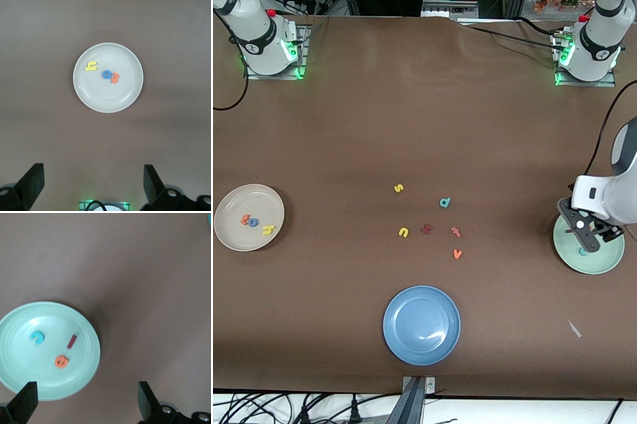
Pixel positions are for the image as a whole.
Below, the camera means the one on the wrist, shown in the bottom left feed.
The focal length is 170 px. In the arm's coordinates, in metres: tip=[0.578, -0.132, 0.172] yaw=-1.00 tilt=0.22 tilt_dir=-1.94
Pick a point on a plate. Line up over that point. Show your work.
Plate: pixel (10, 367)
Where the gripper would land: (82, 329)
Gap right in the picture ≈ -0.139 m
Gap up in the picture ≈ -0.065 m
Picture right, in the arm's axes = (cos(yaw), sin(yaw)) = (cos(-1.00), sin(-1.00)) = (0.540, -0.841)
Picture up, in the arm's axes = (-sin(yaw), cos(yaw)) = (0.841, 0.540)
Move = gap right × picture right + gap up × picture up = -0.139 × (0.540, -0.841) + (-0.065) × (0.841, 0.540) = (-0.130, 0.082) m
New position = tip + move = (0.578, -0.132) + (-0.130, 0.082) = (0.448, -0.050) m
Length of the move = √((-0.130)² + 0.082²) = 0.154 m
Lined up already (within 0.02 m)? 0.154 ≥ 0.02, so no
